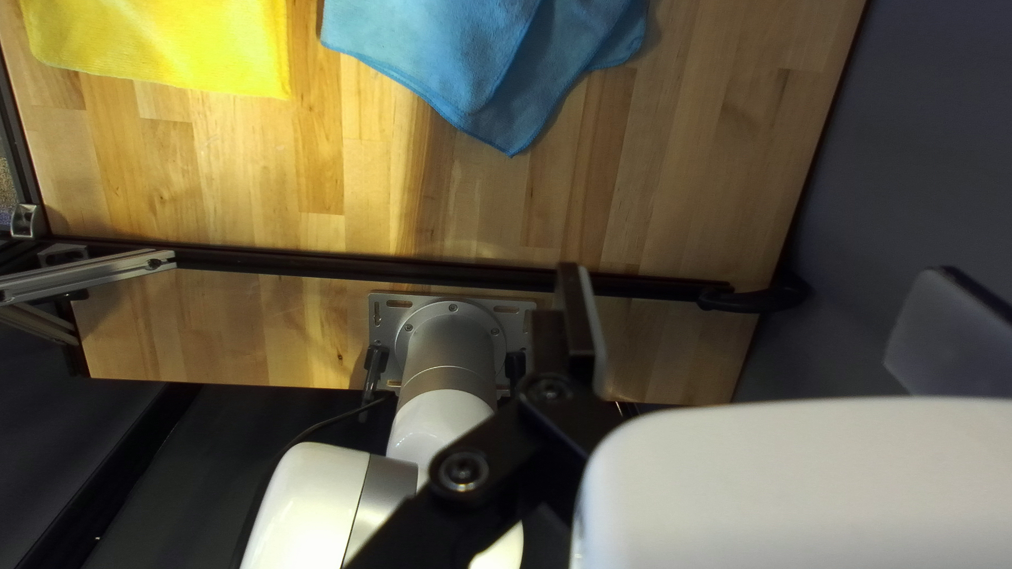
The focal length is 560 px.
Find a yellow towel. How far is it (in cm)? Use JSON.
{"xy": [195, 44], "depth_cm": 48.9}
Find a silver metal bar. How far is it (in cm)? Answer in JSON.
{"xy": [29, 285], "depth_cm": 47.3}
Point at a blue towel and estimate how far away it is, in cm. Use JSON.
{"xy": [490, 58], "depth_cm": 49.3}
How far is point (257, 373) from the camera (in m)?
0.64
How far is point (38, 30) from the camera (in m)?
0.47
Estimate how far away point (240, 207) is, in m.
0.56
